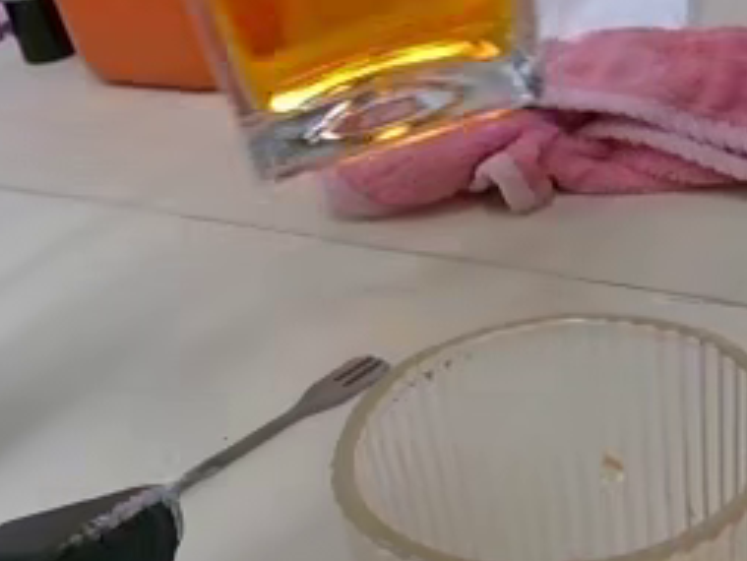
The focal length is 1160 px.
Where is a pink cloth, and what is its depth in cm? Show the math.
Pixel: (651, 113)
Opposite edges: (597, 32), (614, 194)
Apparent size = sqrt((614 - 597)^2 + (194 - 32)^2) = 163 px
Actual size: about 6.6 cm
Depth = focal length * actual size / apparent size = 1160 * 6.6 / 163 = 47.0 cm
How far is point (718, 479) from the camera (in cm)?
18.6
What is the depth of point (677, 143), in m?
0.438
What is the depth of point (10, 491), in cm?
35.1
